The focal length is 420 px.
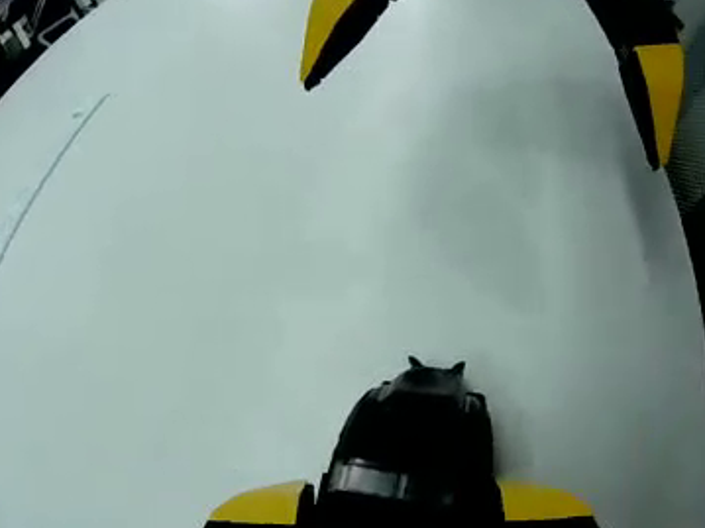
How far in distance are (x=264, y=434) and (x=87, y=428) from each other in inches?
5.31

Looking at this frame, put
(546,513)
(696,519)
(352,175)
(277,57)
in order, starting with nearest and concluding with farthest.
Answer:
(546,513)
(696,519)
(352,175)
(277,57)

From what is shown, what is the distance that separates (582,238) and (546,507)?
0.16 metres

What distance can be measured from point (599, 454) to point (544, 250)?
4.29 inches

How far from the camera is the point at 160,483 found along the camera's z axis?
0.614 feet

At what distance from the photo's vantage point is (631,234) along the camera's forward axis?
0.19 metres

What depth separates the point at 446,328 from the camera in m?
0.20

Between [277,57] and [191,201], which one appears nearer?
[191,201]

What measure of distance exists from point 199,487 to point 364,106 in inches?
10.72

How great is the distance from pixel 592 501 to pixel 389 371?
11.2 cm

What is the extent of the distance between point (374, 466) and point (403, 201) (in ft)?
0.58

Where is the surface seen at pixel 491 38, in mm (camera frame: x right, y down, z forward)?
(117, -206, 321)

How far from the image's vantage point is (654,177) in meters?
0.21

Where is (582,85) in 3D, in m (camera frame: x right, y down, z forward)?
(0.172, -0.142, 0.266)

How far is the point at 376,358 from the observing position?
0.642 feet

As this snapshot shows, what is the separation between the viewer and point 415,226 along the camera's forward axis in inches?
9.03

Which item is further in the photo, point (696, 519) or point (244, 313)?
point (244, 313)

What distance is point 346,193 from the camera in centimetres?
25.5

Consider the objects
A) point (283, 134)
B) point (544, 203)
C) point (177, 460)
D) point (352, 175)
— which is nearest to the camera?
point (177, 460)

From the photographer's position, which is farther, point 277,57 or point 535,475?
point 277,57

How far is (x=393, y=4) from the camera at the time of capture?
394mm

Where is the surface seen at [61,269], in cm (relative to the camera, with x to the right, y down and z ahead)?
(-25.6, 0.2, 30.0)

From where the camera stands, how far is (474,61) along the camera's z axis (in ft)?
1.00
